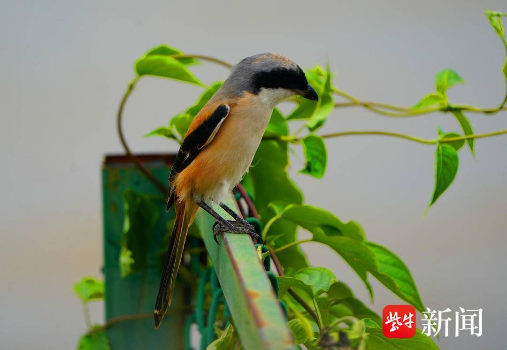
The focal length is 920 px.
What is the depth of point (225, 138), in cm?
72.3
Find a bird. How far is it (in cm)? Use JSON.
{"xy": [223, 152], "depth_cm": 72.4}
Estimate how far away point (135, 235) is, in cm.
83.6
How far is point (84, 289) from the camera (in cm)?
95.3
